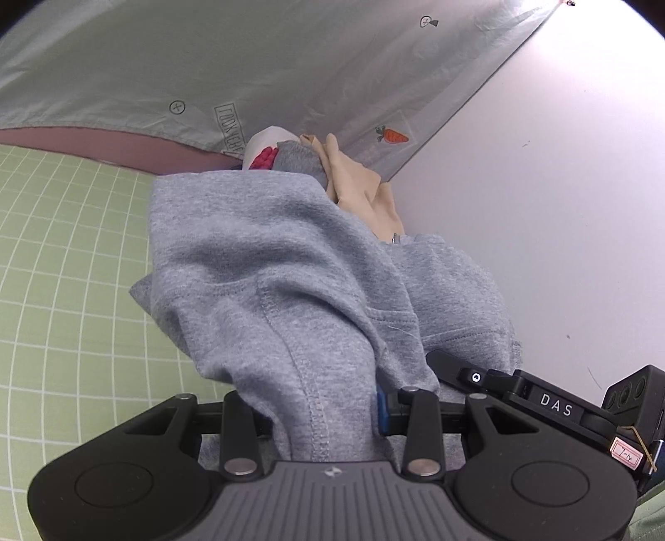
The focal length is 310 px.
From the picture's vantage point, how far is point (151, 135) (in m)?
0.40

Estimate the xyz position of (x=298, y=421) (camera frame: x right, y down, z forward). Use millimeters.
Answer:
(-10, 36, 91)

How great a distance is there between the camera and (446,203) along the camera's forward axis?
0.52 m

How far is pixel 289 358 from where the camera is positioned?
99mm

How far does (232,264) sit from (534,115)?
570 mm

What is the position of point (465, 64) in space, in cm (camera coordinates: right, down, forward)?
(25.5, -45.7, 42.1)

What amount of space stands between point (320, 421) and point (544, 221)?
46.6cm

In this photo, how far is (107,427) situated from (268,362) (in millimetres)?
243

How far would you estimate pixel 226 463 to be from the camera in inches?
2.39

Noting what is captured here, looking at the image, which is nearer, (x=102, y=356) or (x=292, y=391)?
(x=292, y=391)

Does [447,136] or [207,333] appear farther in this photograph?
[447,136]

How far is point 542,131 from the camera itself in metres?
0.38

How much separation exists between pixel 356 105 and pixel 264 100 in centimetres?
16.9

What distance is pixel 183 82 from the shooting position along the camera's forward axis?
13.93 inches

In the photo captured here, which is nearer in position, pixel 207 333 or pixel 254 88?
pixel 207 333

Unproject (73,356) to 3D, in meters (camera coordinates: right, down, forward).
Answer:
(-0.259, 0.054, 0.227)

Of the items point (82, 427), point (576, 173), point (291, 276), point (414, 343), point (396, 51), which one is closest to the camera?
point (291, 276)

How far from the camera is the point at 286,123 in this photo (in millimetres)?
484

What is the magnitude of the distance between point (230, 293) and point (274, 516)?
0.08 meters

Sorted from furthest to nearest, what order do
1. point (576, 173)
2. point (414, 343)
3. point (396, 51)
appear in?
point (396, 51), point (576, 173), point (414, 343)

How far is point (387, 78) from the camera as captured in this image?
446mm

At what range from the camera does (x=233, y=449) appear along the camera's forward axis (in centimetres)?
6.7

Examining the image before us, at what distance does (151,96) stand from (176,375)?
0.43m
